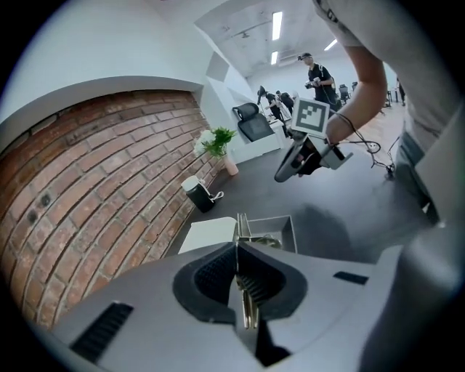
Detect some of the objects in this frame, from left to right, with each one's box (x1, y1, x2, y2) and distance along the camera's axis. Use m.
green leafy plant: [194, 127, 236, 158], 0.494 m
pink vase: [223, 155, 238, 176], 0.622 m
black office chair: [232, 102, 274, 142], 0.925 m
gray open box: [248, 215, 297, 253], 0.236 m

